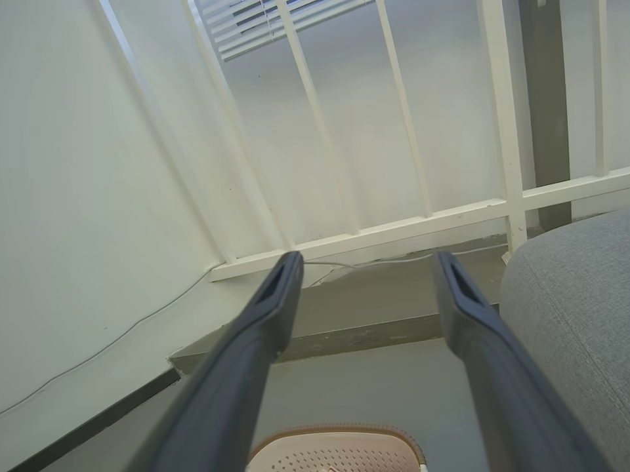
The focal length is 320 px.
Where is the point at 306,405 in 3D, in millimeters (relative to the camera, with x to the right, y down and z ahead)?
(-18, 377, 717)

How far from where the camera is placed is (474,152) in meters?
0.908

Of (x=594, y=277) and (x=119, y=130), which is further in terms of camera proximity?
(x=119, y=130)

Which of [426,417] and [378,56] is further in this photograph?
[378,56]

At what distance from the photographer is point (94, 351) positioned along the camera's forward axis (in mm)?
879

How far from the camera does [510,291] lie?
414mm

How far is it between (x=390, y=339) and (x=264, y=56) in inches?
33.61

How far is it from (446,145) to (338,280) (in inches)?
21.11

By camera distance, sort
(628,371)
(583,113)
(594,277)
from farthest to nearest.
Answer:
1. (583,113)
2. (594,277)
3. (628,371)

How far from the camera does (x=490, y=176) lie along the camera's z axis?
0.921 metres

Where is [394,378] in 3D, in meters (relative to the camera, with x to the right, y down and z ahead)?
(0.174, 0.313, 0.684)

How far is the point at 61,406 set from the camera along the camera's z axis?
33.85 inches

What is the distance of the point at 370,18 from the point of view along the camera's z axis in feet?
2.691

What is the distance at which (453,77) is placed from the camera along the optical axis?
33.16 inches

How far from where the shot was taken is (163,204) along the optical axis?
0.906 metres

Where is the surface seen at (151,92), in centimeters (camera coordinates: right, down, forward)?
(-40.8, -36.2, 84.9)

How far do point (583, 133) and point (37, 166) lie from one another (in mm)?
1333

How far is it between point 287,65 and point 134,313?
0.805 meters

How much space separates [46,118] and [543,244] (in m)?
1.019

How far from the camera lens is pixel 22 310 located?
0.794m

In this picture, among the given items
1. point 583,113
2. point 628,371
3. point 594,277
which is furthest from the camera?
point 583,113

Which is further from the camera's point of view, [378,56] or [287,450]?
[378,56]

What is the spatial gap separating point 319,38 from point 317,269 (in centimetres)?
70.1
